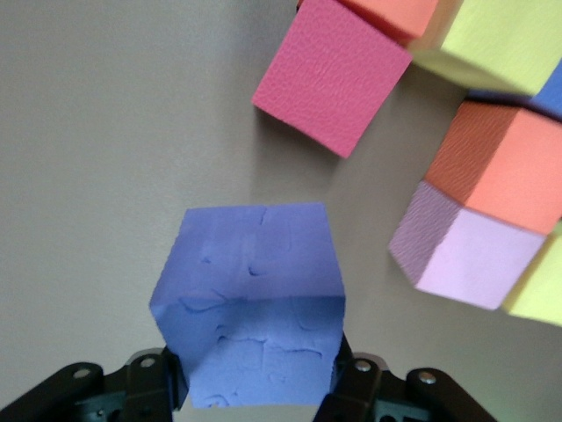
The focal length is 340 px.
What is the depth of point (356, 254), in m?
0.28
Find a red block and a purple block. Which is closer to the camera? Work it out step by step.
Red block: pixel (332, 75), depth ≈ 16.7 cm
Purple block: pixel (250, 299), depth ≈ 10.9 cm
Comparison: 10.9 < 16.7
Closer: purple block
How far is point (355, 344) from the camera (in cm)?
31.2
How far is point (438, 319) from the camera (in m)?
0.31
